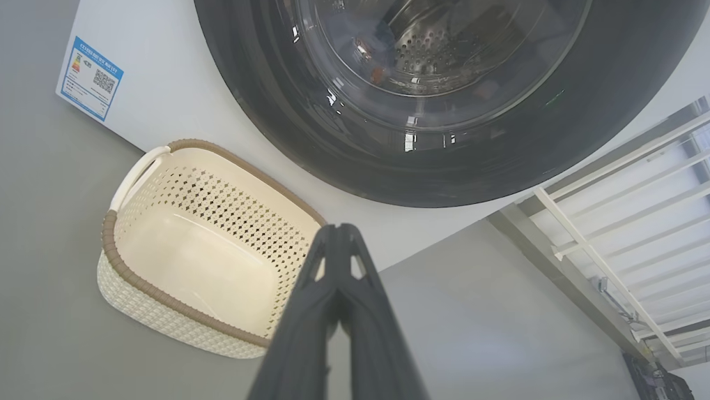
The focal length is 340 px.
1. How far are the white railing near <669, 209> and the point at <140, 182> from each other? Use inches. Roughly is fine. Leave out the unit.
73
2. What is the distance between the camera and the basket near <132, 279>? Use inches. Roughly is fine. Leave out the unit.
12
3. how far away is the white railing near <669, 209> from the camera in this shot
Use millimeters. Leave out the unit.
1399
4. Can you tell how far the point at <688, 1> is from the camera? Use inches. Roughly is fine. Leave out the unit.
10
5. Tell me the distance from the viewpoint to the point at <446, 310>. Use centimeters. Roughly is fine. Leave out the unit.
88
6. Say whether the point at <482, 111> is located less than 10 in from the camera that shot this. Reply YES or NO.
NO
